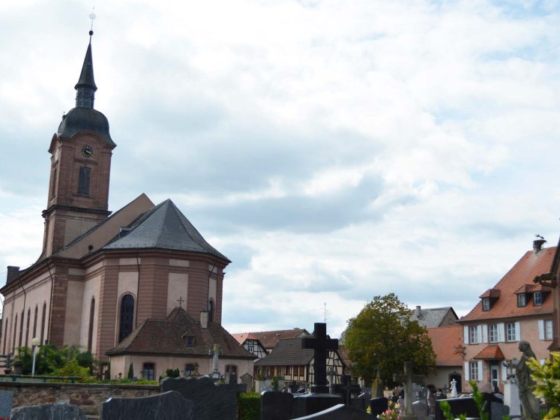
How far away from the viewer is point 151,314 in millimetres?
47018

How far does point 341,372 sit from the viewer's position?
235 feet

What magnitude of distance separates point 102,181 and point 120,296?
15.5 m

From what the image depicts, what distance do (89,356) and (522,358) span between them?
38.6 metres

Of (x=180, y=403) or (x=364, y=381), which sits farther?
(x=364, y=381)

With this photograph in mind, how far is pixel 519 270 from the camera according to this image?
5321cm

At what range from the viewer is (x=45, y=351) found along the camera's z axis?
45588mm

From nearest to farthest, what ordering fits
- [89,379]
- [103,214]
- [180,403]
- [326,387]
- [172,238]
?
[180,403], [326,387], [89,379], [172,238], [103,214]

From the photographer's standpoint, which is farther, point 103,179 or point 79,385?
point 103,179

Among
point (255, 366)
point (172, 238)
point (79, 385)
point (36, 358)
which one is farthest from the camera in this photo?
point (255, 366)

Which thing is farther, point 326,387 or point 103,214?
point 103,214

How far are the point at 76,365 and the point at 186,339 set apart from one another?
27.0 ft

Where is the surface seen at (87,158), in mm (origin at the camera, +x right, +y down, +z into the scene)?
(-16301, -4344, 60283)

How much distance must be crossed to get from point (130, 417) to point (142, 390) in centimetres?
1476

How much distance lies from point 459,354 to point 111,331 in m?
29.1

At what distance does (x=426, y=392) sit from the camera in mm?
30105

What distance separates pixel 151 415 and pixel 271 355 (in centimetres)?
6558

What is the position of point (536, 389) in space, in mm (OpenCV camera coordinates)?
(2423, 1697, 6709)

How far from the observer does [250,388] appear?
133 feet

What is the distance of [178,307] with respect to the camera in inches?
1861

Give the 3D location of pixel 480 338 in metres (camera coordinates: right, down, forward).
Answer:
(15.15, 9.70, 53.57)

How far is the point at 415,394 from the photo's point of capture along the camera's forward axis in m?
28.7

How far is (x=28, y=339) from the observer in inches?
2381
